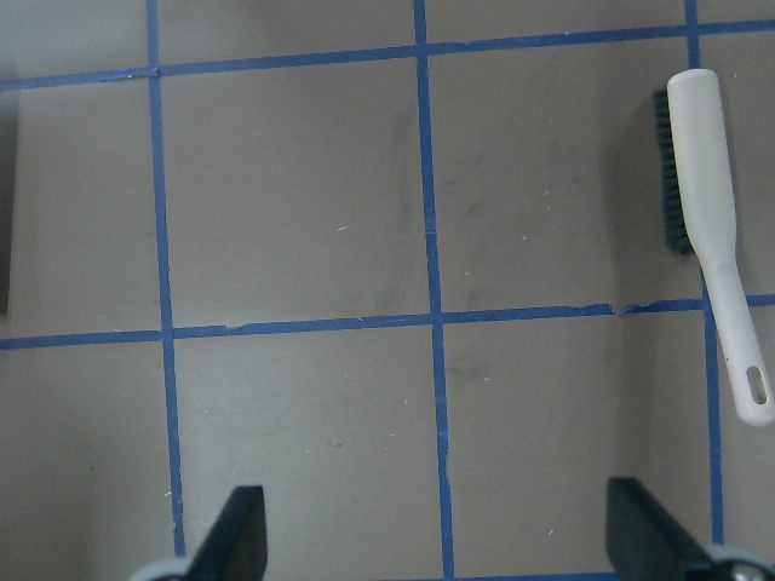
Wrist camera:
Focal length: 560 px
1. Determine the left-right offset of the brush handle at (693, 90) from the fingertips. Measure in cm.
right: 22.0
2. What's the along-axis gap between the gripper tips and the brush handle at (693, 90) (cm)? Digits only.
29.5
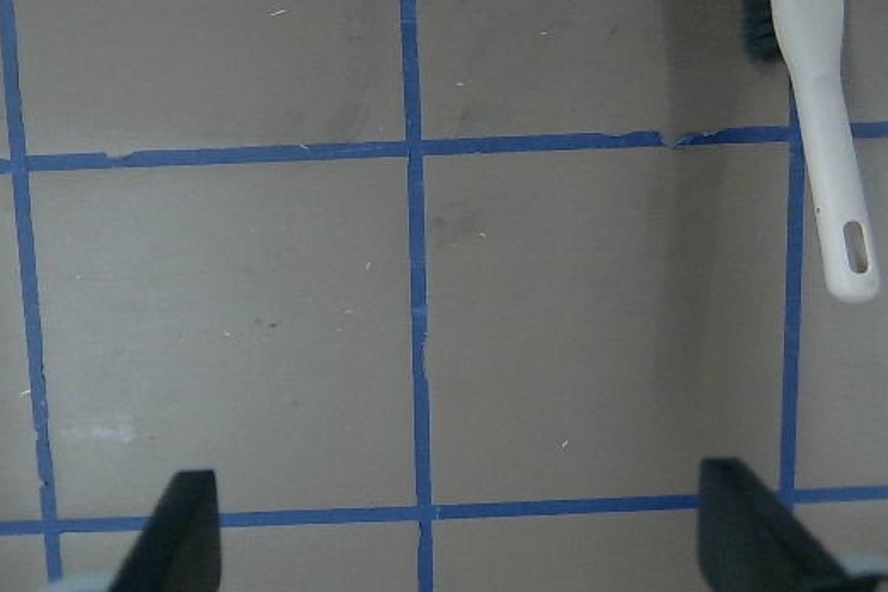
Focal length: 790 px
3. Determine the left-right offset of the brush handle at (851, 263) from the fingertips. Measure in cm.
right: 22.7
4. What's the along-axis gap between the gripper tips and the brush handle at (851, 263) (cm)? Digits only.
25.9
